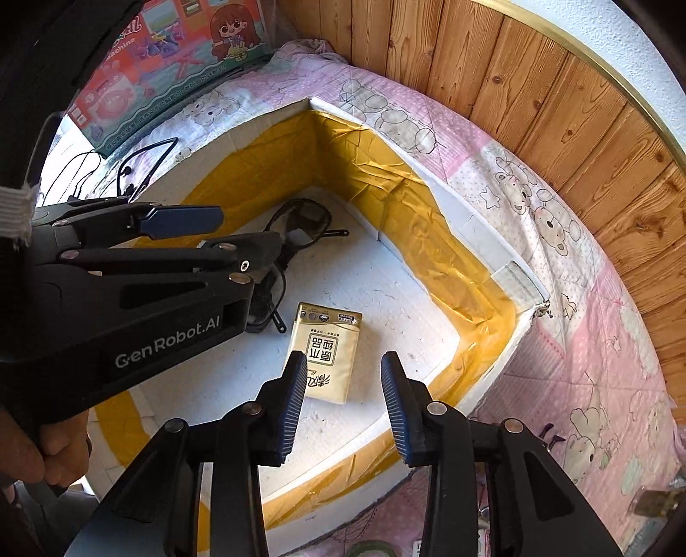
Q: Which is nearer to us in this shot, pixel (373, 257) or pixel (432, 405)? Answer in a sentence.
A: The closer one is pixel (432, 405).
Q: Looking at this photo, what's the depth of pixel (445, 328) in centimeters? Tell me briefly.
A: Close to 22.5 cm.
Q: Relative to the camera, is pixel (426, 185) farther off than pixel (332, 380)? (yes/no)
A: No.
Q: Seen from the camera, which is farther off, pixel (308, 513) or pixel (511, 120)? Tell me briefly.
A: Probably pixel (511, 120).
Q: What's the spatial distance between pixel (511, 120) and pixel (332, 380) in centimeters? Tell me briefly.
A: Roughly 40.9 cm in a straight line.
Q: Measure how far pixel (426, 185) and pixel (373, 257) are from each other. [centimeters] Tell me briefly.
A: 11.0 cm
